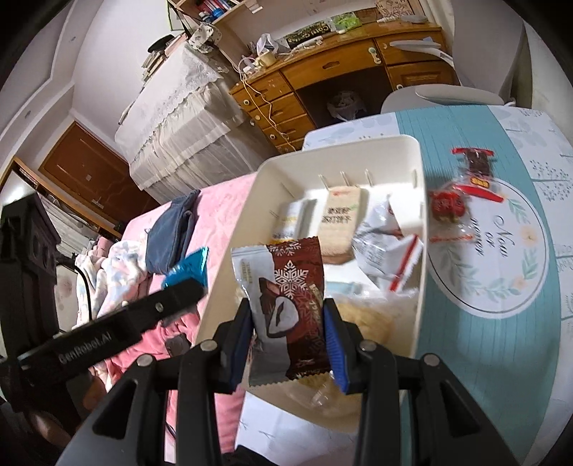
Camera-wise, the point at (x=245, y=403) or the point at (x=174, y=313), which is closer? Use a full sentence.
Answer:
For the point at (x=245, y=403) versus the point at (x=174, y=313), closer to the camera is the point at (x=174, y=313).
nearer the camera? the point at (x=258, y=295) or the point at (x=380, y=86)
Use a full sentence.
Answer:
For the point at (x=258, y=295) versus the point at (x=380, y=86), closer to the camera is the point at (x=258, y=295).
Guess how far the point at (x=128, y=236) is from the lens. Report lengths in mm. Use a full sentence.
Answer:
The photo places the point at (x=128, y=236) at a depth of 1359 millimetres.
